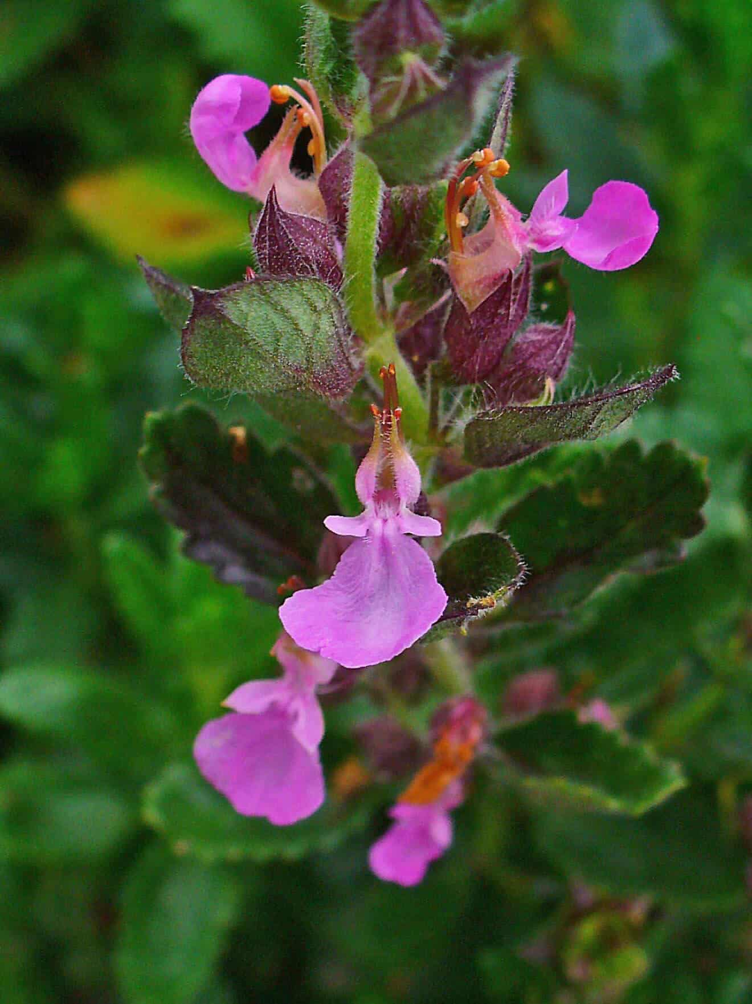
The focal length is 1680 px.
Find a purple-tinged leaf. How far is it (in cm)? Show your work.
Position in the image: (555, 422)
Edge pixels: (464, 450), (677, 376)
Size in pixels = √((677 - 464)² + (450 - 376)²) = 225 px
Actual size ≈ 1.2 cm
Depth = focal length × actual size / size in pixels = 1680 × 1.2 / 225 = 9.0 cm
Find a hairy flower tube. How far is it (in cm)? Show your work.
Position in the image: (373, 561)
Edge pixels: (352, 667), (391, 365)
Size in pixels = √((391 - 352)² + (667 - 365)²) = 305 px
Actual size ≈ 1.5 cm
Depth = focal length × actual size / size in pixels = 1680 × 1.5 / 305 = 8.3 cm
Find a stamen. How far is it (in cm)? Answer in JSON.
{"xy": [305, 117], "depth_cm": 9.3}
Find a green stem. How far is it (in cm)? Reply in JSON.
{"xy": [362, 248], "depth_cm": 8.7}
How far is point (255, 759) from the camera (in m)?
0.100
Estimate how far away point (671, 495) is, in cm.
10.4
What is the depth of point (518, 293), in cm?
9.2
